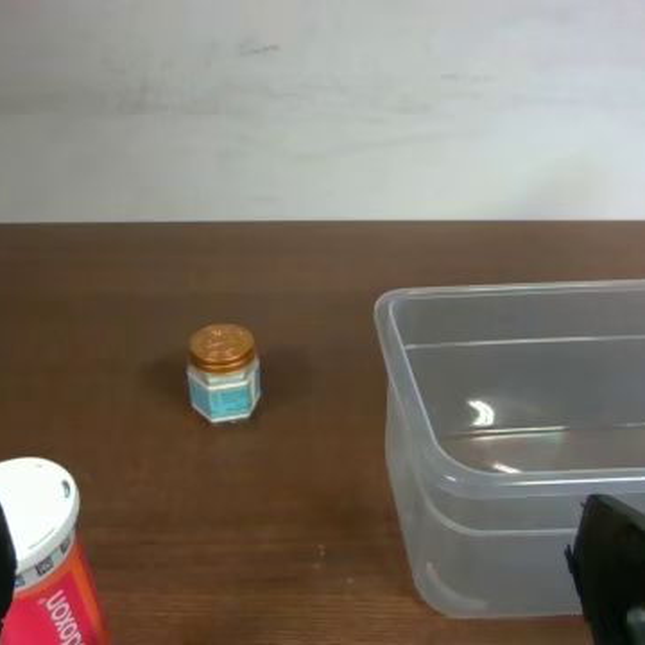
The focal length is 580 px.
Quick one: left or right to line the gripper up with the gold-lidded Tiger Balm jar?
left
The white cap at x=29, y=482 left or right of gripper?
left
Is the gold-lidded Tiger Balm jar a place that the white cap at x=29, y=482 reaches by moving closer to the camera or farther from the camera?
farther
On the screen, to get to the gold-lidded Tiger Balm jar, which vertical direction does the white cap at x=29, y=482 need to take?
up
